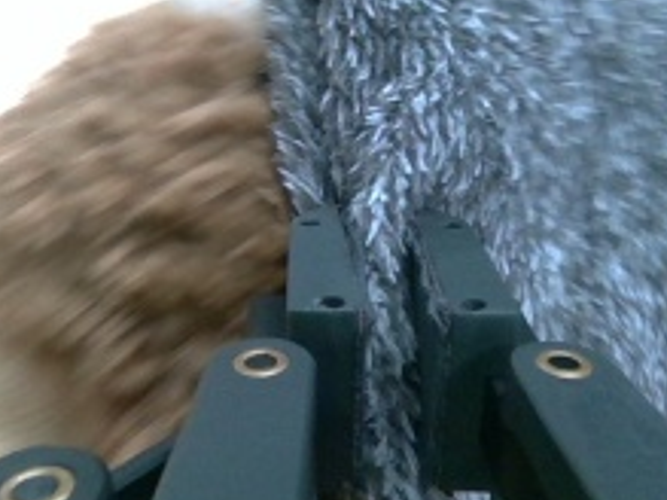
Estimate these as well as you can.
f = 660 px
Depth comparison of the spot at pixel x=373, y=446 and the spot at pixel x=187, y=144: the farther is the spot at pixel x=187, y=144.
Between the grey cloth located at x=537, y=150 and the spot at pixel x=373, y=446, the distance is 7.1 centimetres.
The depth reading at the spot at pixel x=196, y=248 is 13.6 centimetres.
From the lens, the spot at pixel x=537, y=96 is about 13.6 centimetres away.
